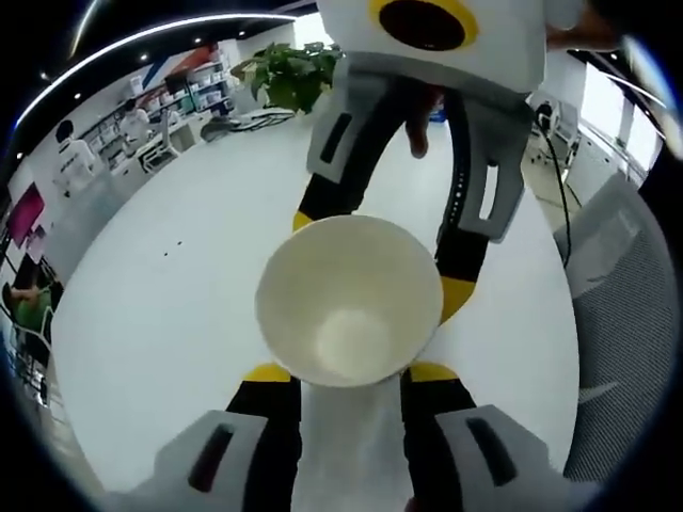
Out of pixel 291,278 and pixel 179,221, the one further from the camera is pixel 179,221.
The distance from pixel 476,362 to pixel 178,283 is fifteen inches.
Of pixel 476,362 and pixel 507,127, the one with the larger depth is pixel 476,362.
